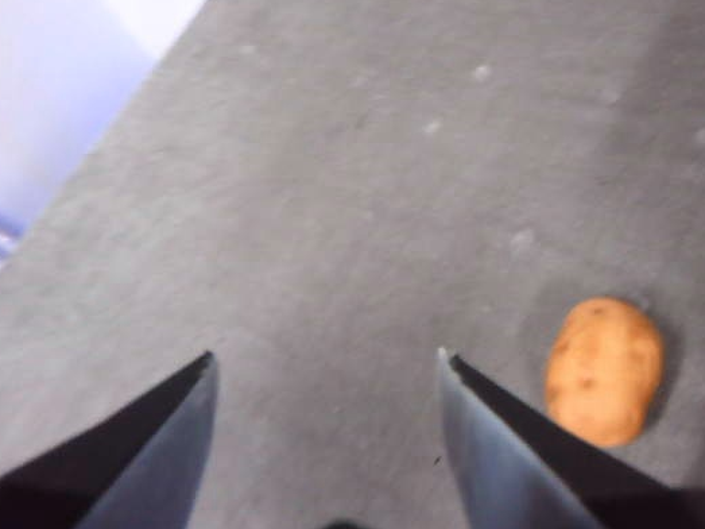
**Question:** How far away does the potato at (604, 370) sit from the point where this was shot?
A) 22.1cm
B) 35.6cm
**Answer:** B

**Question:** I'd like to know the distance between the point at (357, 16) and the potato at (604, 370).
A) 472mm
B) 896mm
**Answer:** A

